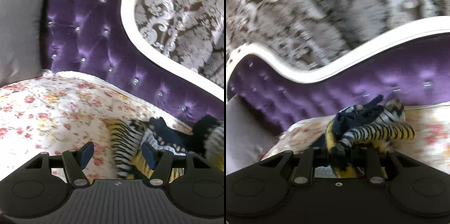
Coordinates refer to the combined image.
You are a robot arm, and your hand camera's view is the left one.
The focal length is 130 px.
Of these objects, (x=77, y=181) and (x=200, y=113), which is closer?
(x=77, y=181)

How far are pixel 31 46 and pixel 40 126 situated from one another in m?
0.21

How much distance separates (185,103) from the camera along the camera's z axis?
35.9cm

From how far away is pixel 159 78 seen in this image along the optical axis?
0.37 m

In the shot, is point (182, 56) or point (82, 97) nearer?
point (82, 97)

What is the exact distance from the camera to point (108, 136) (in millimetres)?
239

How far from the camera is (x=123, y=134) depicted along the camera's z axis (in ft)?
0.80

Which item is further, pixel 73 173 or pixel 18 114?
pixel 18 114

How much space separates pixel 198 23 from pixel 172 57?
0.16 metres

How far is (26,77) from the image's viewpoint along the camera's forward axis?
0.27 metres

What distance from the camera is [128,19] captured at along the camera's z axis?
338 millimetres

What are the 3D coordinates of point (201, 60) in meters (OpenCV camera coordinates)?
(0.291, -0.173, 0.322)

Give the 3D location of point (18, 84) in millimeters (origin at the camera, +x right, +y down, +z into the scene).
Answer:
(-229, -69, 248)

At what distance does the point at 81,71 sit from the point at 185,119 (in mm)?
379

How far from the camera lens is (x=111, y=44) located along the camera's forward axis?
1.176 feet

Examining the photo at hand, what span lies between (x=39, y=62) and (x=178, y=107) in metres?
0.44

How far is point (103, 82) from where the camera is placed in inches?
15.31
